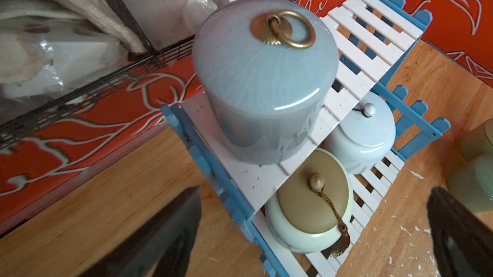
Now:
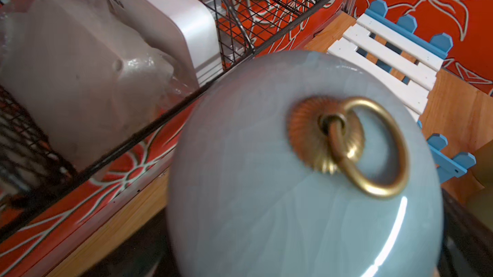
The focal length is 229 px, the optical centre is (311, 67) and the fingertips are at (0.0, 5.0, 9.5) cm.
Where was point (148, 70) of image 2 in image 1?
[204, 2]
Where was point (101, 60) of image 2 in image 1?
out of view
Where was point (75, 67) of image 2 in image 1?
out of view
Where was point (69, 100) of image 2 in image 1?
[157, 15]
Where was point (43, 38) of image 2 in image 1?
out of view
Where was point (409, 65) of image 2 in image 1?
[392, 32]
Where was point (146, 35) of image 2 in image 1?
out of view
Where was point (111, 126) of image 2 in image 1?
[181, 31]
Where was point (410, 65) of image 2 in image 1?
[396, 33]
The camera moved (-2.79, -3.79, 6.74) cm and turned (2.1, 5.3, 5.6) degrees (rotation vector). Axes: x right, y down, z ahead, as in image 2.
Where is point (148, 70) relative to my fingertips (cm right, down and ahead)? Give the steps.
In image 1: (204, 2)
Lens distortion: small, but non-square pixels can throw off triangulation
Estimated depth ≈ 12.6 cm
Right of the camera = (x - centre x) × depth / focal length = (148 - 311) × 12.6 / 229 = -9.0 cm
Down from the camera = (y - centre y) × depth / focal length = (70 - 67) × 12.6 / 229 = 0.2 cm
From the fingertips = (right, down, depth) - fingertips = (-9.0, 0.2, 12.6) - (0.0, 5.0, 9.5) = (-9.0, -4.8, 3.1) cm
Would the fingertips close on that exact spot? no
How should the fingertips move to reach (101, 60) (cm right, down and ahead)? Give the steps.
In image 1: out of view, so can't triangulate
Estimated depth ≈ 12.0 cm
Right of the camera = (x - centre x) × depth / focal length = (101 - 311) × 12.0 / 229 = -11.0 cm
Down from the camera = (y - centre y) × depth / focal length = (60 - 67) × 12.0 / 229 = -0.4 cm
From the fingertips = (right, down, depth) - fingertips = (-11.0, -0.4, 12.0) - (0.0, 5.0, 9.5) = (-11.0, -5.4, 2.5) cm
Would the fingertips close on that exact spot? no
